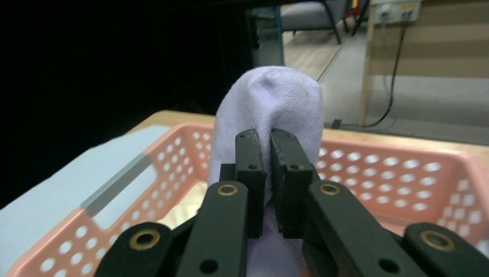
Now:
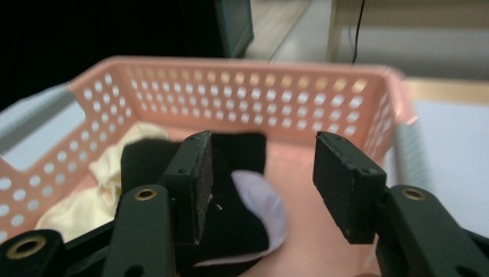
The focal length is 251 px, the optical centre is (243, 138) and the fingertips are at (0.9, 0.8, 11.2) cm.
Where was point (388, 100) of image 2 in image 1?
[472, 189]
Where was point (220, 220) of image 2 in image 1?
out of view
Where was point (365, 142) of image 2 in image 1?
[437, 221]
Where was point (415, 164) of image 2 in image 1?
out of view
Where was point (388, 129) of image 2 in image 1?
[478, 223]
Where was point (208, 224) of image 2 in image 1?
out of view
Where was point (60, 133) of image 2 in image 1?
[135, 194]
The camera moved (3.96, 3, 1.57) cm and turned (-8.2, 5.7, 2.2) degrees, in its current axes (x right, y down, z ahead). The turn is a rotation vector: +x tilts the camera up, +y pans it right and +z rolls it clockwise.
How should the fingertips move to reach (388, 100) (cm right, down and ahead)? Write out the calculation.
Match in image 1: (472, 189)
Lens distortion: small
Without the rotation = (472, 189) rotated by (8.2, -5.7, -2.2) degrees = (428, 142)
Shift in y = 142 - 100 = 42 px
Pixels from centre = 142 - 138 = 4 px
Depth = (focal length * move down - pixels from centre * move ahead) / shift = (251 * 3 - 4 * 1.57) / 42 = (753 - 6.28) / 42 = 746.72 / 42 = 17.8 cm
Right of the camera = (x - centre x) * depth / focal length = (388 - 243) * 17.8 / 251 = 10.3 cm
Down from the camera = (y - centre y) * depth / focal length = (100 - 138) * 17.8 / 251 = -2.7 cm
From the fingertips = (right, down, depth) - fingertips = (10.3, -2.7, 17.8) - (0.9, 0.8, 11.2) = (9.4, -3.5, 6.6) cm
Between the fingers? no
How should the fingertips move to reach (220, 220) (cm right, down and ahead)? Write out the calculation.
Match in image 1: out of view, so can't triangulate
Depth ≈ 15.9 cm
Right of the camera = (x - centre x) * depth / focal length = (220 - 243) * 15.9 / 251 = -1.5 cm
Down from the camera = (y - centre y) * depth / focal length = (220 - 138) * 15.9 / 251 = 5.2 cm
From the fingertips = (right, down, depth) - fingertips = (-1.5, 5.2, 15.9) - (0.9, 0.8, 11.2) = (-2.4, 4.4, 4.7) cm
Between the fingers? no
